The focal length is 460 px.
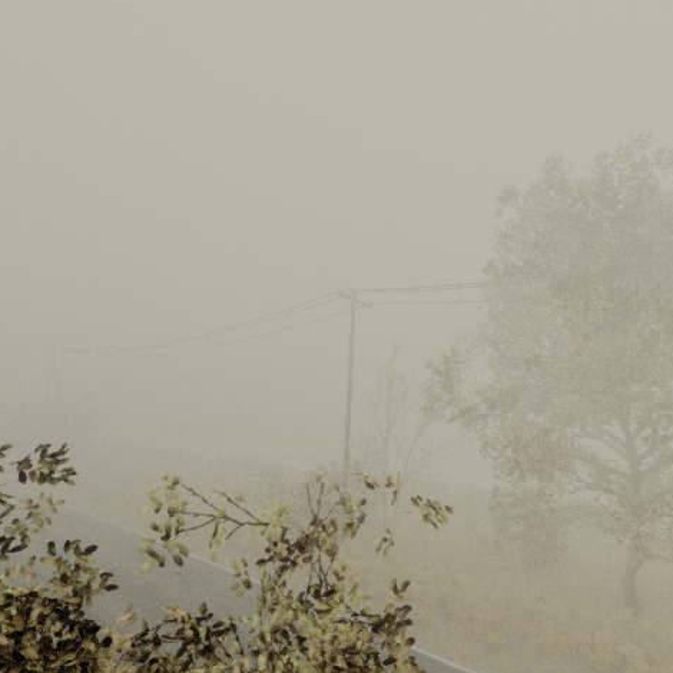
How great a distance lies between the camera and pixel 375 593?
51.0ft

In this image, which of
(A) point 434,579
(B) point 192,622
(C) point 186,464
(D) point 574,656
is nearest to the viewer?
(B) point 192,622

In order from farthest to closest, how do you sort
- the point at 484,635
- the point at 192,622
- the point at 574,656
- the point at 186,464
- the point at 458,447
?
the point at 458,447
the point at 186,464
the point at 484,635
the point at 574,656
the point at 192,622

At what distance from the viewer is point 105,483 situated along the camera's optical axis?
111ft

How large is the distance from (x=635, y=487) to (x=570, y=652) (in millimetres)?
5884

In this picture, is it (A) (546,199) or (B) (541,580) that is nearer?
(A) (546,199)

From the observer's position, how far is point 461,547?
20968mm

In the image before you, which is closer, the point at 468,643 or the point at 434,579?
the point at 468,643

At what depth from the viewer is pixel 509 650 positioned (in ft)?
40.4

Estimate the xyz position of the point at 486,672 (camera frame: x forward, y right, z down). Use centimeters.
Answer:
(1118, 370, 841)

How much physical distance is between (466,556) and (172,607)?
1811cm

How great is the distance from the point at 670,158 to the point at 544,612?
13954 millimetres

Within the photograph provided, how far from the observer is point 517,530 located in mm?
17488

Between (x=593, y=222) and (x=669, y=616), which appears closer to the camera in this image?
(x=593, y=222)

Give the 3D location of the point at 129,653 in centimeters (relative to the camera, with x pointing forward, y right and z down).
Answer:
(332, -159, 244)

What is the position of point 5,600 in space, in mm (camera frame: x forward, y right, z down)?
(3397, -2618, 2098)

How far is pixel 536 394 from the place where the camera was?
17.4 m

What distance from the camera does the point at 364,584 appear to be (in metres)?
16.6

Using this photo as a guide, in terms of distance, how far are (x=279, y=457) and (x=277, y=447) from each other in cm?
1426
